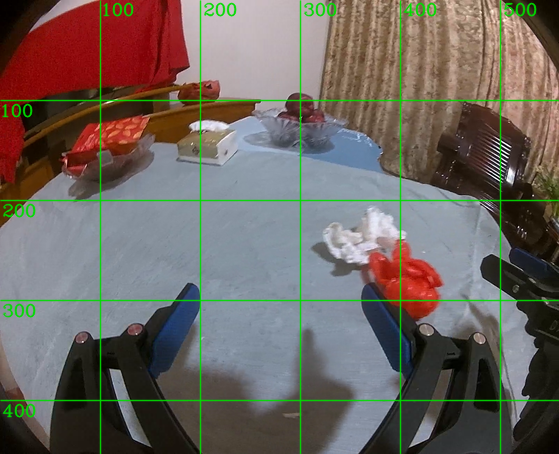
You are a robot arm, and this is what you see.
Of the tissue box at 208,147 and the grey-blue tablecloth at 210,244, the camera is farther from the tissue box.
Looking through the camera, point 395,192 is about 0.35 metres away.
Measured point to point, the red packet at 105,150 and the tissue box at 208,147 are 0.22 metres apart.
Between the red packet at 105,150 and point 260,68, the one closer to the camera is the red packet at 105,150.
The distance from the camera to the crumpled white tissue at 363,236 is 0.23 metres.
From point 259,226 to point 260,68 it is 1.87 metres.
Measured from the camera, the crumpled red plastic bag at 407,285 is 0.16 metres away.
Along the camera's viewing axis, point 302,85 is 1.91 metres out.
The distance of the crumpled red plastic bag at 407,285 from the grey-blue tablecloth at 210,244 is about 0.21 metres.
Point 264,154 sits 0.46 metres from the camera.
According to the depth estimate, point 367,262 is 0.21 metres from the camera.
